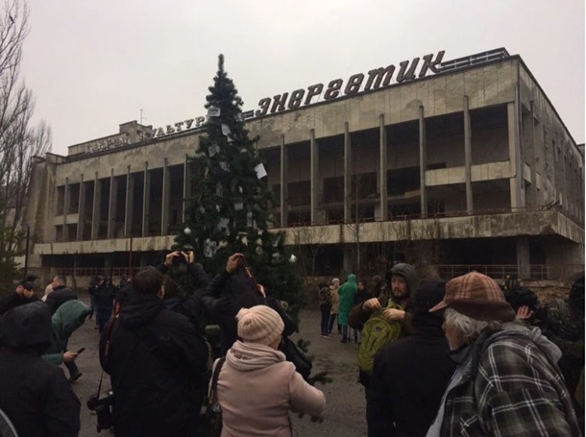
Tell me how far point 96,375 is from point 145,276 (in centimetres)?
725

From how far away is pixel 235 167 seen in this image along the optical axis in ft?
18.4

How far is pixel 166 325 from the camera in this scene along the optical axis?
3.21 metres

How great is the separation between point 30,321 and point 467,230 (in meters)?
27.2

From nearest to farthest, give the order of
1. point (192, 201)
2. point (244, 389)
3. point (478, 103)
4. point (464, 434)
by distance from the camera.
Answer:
point (464, 434)
point (244, 389)
point (192, 201)
point (478, 103)

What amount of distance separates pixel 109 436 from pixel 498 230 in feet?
81.7

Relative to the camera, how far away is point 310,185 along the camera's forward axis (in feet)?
125

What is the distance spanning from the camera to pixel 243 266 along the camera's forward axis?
403 centimetres

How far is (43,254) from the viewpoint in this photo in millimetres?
50844

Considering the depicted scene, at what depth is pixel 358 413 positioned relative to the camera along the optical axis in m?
6.81

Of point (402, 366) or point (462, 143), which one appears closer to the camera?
point (402, 366)

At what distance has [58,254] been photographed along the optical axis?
50.8 meters

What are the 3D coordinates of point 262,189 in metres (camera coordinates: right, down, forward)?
(-0.39, -0.37, 5.77)

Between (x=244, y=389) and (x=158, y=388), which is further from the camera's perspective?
(x=158, y=388)

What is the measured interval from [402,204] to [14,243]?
2722 centimetres

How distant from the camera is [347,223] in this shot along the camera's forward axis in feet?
101

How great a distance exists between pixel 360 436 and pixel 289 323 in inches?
129

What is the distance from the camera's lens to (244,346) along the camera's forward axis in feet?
8.46

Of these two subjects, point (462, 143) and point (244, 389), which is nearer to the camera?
point (244, 389)

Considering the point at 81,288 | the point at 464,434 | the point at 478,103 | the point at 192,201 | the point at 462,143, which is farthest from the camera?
the point at 81,288

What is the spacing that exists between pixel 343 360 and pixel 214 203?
21.4 ft

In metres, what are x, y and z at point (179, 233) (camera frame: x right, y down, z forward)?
(-1.45, 0.20, 5.67)

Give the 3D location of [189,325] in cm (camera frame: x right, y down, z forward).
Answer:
(-77, 79, 329)
